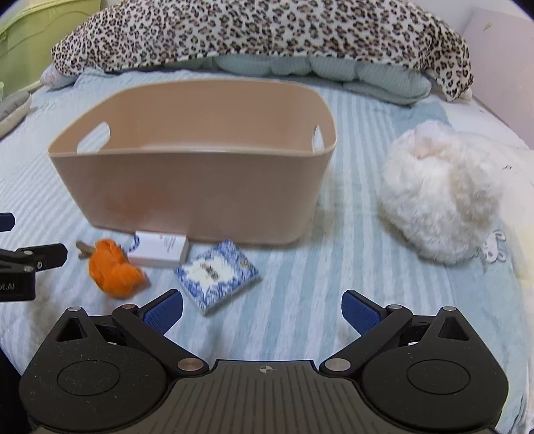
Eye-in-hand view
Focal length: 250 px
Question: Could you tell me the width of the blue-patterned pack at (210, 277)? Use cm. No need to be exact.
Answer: 6

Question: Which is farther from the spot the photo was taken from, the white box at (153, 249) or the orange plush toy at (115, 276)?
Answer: white box

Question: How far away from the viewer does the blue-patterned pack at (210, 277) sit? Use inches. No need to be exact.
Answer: 8

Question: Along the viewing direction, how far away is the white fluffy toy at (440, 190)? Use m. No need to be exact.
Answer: 0.22

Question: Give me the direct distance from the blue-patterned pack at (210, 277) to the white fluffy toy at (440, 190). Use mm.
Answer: 253

